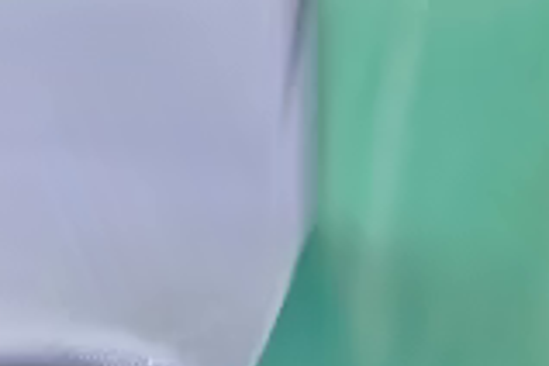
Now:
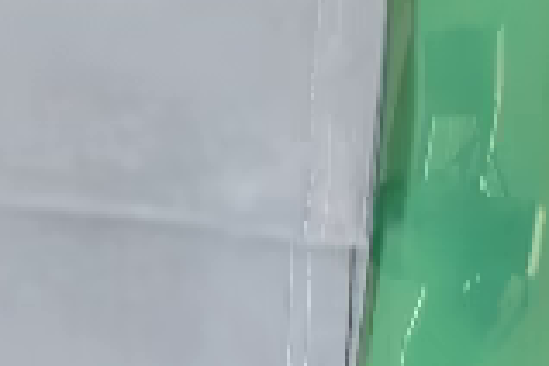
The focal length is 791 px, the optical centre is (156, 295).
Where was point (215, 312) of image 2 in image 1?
out of view
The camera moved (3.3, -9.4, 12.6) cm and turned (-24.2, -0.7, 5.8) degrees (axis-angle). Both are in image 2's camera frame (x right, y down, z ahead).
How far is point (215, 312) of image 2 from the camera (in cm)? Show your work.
In image 1: out of view, so can't triangulate
Depth: about 27.8 cm
